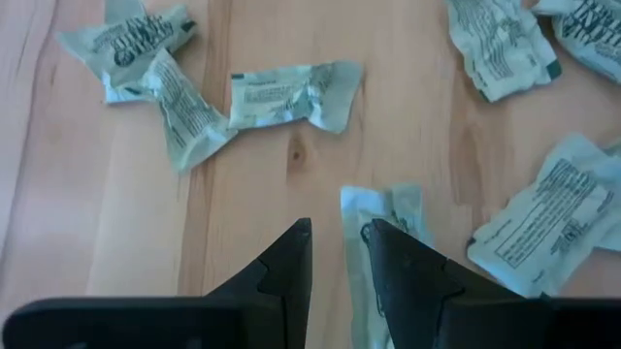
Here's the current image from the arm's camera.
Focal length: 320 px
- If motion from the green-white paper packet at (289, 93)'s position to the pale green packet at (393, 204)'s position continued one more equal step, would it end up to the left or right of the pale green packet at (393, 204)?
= right
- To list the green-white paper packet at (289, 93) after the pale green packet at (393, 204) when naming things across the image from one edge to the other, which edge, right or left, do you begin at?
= right
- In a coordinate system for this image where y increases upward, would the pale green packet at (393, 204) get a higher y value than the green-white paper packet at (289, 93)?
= no
